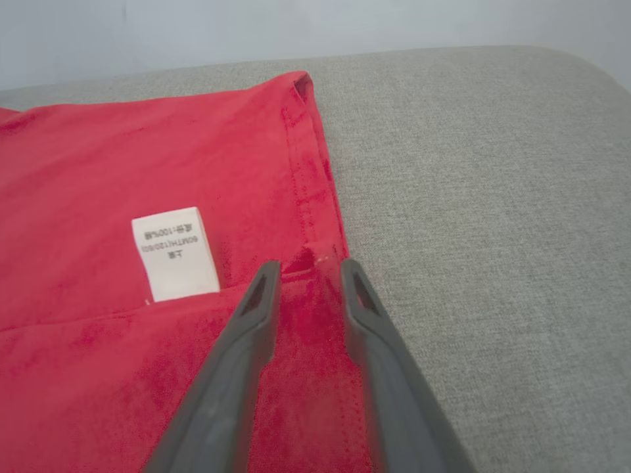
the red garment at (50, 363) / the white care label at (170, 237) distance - 7.1 centimeters
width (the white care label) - 2.6 centimeters
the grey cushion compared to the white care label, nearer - the white care label
